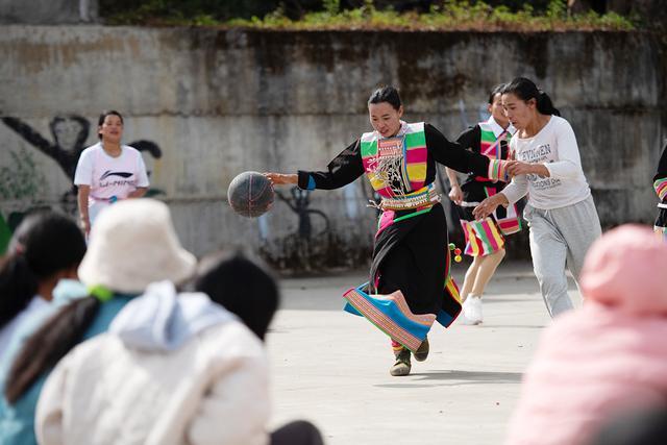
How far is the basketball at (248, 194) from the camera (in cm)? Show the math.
Opposite edges: (227, 194), (274, 194)
Real size ~ 31.1 cm
Apparent size = 274 - 227 = 47 px
Focal length ~ 2410 px
Depth = focal length * real size / apparent size = 2410 * 31.1 / 47 = 1594.7 cm
